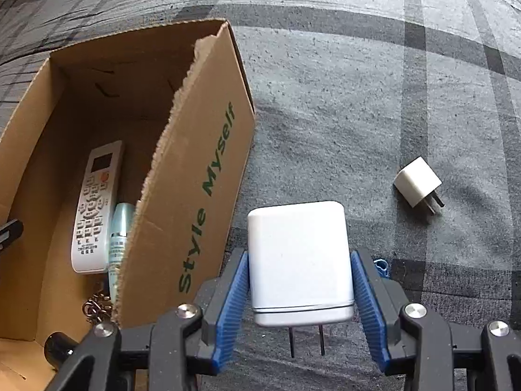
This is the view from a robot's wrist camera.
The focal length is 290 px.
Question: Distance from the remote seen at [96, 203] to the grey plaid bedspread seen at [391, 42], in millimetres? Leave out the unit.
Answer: 362

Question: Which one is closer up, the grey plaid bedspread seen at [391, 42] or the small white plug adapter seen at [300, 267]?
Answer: small white plug adapter

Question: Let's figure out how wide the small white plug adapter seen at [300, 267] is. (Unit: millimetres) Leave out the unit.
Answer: 39

